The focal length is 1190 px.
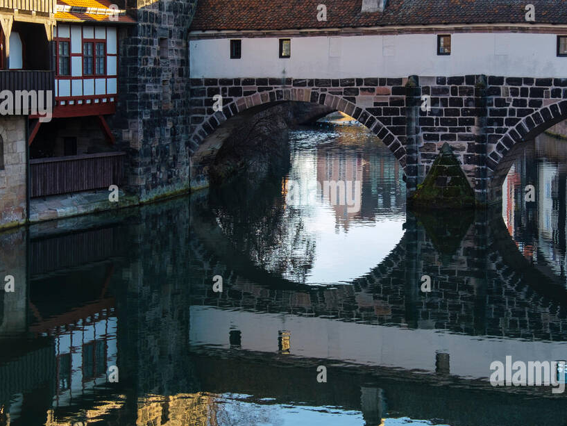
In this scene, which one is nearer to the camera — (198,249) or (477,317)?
(477,317)

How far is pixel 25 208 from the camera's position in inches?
1184

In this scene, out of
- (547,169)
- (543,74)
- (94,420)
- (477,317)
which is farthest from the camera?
(547,169)

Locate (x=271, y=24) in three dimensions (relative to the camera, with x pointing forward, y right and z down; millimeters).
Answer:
(35973, -374, -5661)

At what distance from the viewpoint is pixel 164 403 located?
1611cm

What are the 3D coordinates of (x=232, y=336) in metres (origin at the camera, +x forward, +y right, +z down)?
(20.50, -0.88, 2.11)

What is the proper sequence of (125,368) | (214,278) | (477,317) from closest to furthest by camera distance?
(125,368) → (477,317) → (214,278)

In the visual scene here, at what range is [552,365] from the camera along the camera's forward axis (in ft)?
60.0

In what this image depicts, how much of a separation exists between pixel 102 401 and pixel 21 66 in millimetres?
15992

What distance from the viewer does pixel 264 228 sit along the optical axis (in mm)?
32532

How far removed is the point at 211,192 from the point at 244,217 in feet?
17.4

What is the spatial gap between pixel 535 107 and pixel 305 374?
17.3 meters

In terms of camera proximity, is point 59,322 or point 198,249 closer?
point 59,322

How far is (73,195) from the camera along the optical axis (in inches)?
1280

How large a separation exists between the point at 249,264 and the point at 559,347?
9.52 metres

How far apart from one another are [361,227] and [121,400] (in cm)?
1722

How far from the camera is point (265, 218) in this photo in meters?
34.3

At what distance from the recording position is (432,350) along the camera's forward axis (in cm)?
1945

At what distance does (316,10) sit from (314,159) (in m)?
17.2

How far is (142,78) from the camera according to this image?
34605mm

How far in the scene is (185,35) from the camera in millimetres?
37216

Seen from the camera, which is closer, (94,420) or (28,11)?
(94,420)

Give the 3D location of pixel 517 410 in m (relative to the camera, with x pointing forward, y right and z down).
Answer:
(15.87, 3.14, 2.64)
